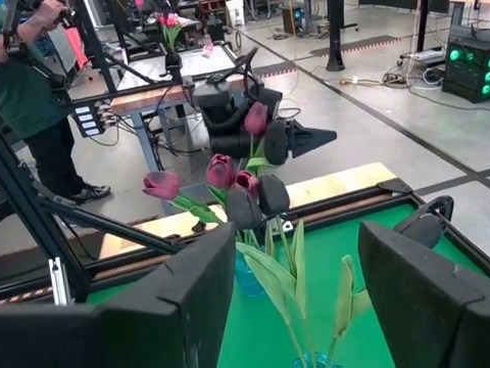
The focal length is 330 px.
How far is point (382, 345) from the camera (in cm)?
49.8
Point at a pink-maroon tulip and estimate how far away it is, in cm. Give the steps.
Location: (219, 173)
Edge pixels: (206, 171), (234, 171)
Apparent size = 234 - 206 = 28 px
Actual size ≈ 3.2 cm
Distance = focal length * actual size / apparent size = 330 * 3.2 / 28 = 37.7 cm
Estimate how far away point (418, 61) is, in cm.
371.4
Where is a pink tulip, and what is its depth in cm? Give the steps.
Location: (256, 117)
Edge pixels: (253, 135), (258, 103)
Apparent size = sqrt((258 - 253)^2 + (135 - 103)^2) = 32 px
Actual size ≈ 5.0 cm
Distance = focal length * actual size / apparent size = 330 * 5.0 / 32 = 51.6 cm
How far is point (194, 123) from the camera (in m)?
2.909
